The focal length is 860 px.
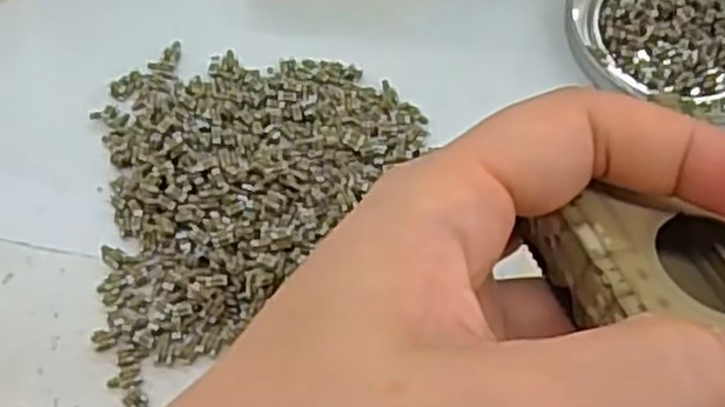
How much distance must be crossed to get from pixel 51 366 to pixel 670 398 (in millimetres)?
176

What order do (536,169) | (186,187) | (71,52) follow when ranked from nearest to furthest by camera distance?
1. (536,169)
2. (186,187)
3. (71,52)

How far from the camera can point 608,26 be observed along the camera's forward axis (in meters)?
0.297

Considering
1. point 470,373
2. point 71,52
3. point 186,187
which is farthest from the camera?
point 71,52

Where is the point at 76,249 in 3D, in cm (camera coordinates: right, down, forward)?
(-8.4, 1.4, 25.5)

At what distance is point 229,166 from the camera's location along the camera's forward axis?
261 millimetres

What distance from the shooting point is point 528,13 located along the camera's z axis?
0.301 metres

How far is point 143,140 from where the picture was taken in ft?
0.865

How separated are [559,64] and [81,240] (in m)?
0.167

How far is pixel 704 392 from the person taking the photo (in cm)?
12.3

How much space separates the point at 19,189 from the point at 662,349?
0.203 metres

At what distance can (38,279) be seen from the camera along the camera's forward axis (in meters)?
0.251

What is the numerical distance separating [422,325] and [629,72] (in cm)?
18.5

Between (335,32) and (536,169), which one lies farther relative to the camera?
(335,32)

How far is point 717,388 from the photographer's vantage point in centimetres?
12.4

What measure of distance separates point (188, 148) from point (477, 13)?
0.114 m

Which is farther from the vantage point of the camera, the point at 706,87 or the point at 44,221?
the point at 706,87

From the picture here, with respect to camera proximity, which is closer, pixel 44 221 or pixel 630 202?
pixel 630 202

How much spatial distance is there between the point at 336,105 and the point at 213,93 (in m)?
0.040

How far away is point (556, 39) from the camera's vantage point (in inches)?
11.70

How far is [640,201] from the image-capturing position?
178mm

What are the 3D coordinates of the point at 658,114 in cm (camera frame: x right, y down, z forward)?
(5.7, -1.7, 16.6)

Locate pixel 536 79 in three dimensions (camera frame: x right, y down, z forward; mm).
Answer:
(60, -43, 295)
